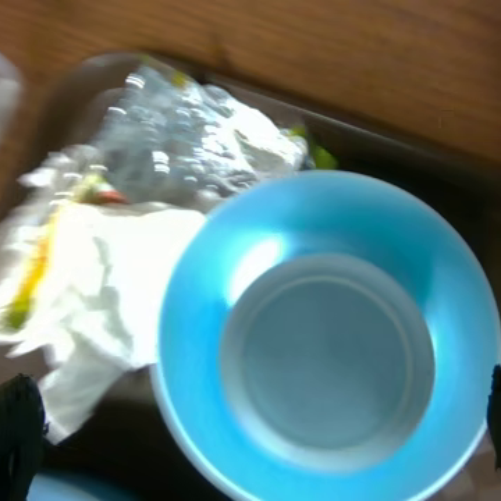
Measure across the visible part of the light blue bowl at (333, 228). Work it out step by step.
True span ≈ 11.5 cm
Edges: (160, 335), (500, 335)
Span in the image = 500 − 160 = 340 px
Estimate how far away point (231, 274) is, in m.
0.180
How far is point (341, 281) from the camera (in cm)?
12.0
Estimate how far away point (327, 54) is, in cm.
22.2
